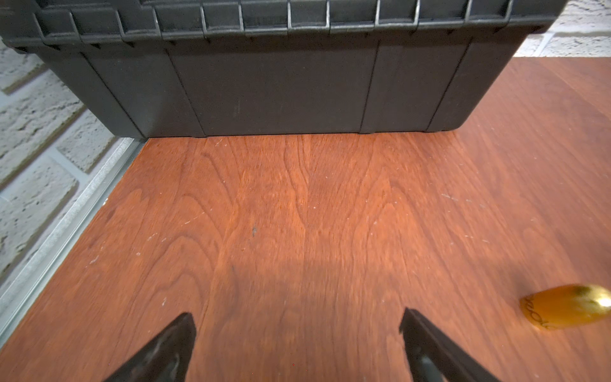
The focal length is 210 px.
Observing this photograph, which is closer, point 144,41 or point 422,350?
point 422,350

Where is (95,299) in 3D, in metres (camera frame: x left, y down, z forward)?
(0.153, 0.072, 0.160)

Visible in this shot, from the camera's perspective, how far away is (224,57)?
173 millimetres

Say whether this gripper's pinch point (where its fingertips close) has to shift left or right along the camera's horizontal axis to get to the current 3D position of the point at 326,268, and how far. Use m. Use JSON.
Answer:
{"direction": "right", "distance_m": 0.020}

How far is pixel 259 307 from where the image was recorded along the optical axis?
0.150 m

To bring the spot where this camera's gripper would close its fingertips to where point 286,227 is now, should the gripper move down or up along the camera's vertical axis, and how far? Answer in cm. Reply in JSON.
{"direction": "up", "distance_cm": 2.6}

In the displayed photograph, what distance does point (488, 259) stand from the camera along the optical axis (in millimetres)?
163

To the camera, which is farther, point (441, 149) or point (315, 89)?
point (441, 149)

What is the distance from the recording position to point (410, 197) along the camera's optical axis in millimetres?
198

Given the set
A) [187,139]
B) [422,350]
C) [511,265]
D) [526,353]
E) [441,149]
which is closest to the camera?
[422,350]

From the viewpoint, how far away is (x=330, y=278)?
160 millimetres

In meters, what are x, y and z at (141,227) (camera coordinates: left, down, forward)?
(0.144, 0.026, 0.193)

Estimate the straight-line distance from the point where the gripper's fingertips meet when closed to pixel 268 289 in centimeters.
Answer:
6.7

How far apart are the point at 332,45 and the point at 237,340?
0.208 meters

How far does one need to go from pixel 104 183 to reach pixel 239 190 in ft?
0.553

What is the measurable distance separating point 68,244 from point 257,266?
0.193m

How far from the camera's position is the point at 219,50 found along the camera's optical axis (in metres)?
0.168

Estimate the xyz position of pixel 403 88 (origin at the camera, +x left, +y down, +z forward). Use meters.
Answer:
(-0.095, -0.095, 0.200)

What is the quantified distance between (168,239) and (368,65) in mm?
219

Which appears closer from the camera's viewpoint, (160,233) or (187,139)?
(160,233)

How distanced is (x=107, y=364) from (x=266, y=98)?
221 mm

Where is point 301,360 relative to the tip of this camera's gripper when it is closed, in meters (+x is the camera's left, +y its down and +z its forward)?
(0.000, 0.043, 0.036)

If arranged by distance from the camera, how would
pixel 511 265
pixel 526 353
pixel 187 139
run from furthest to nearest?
pixel 187 139 > pixel 511 265 > pixel 526 353

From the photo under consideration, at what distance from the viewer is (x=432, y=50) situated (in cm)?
17.0

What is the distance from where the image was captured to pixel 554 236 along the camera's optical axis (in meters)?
0.171

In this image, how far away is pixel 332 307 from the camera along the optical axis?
148mm

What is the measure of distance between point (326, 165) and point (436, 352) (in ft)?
0.560
